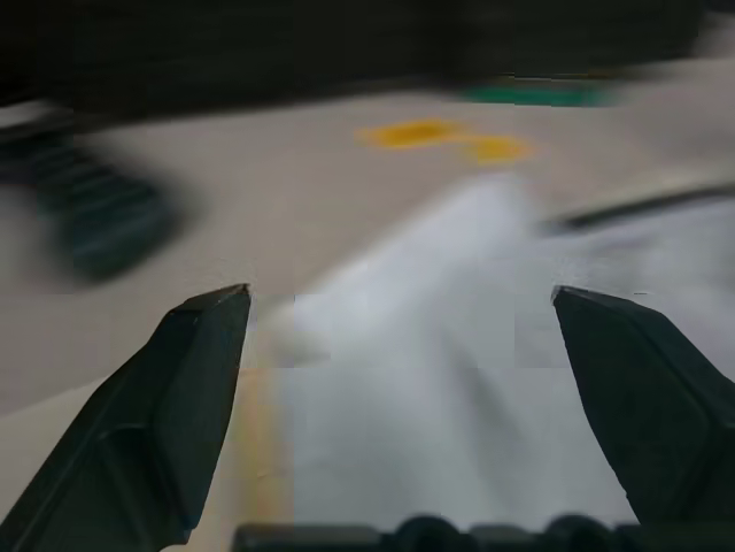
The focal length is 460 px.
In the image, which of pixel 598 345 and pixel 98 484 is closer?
pixel 98 484

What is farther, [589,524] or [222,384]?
[222,384]

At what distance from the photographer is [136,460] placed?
0.061 m

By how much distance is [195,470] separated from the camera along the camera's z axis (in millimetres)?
71

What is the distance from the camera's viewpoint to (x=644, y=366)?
7.3cm

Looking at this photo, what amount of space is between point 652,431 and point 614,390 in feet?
0.036

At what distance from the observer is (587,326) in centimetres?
9.1

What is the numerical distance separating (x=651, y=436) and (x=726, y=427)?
0.013m

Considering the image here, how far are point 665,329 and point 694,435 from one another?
0.061 feet

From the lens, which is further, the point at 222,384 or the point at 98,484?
the point at 222,384

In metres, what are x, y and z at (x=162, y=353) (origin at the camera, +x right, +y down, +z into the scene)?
(-0.031, 0.012, 0.070)

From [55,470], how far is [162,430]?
13mm

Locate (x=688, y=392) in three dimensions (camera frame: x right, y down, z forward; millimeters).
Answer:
(46, 16, 64)

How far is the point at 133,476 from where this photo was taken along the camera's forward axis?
0.062 m

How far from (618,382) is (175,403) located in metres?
0.074

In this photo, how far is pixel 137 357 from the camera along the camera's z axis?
7.0 centimetres

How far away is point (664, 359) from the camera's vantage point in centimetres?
6.9

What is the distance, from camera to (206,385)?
7.6 centimetres

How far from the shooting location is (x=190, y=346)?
0.071 m

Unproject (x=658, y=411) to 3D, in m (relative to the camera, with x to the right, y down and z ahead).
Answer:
(0.045, 0.021, 0.069)
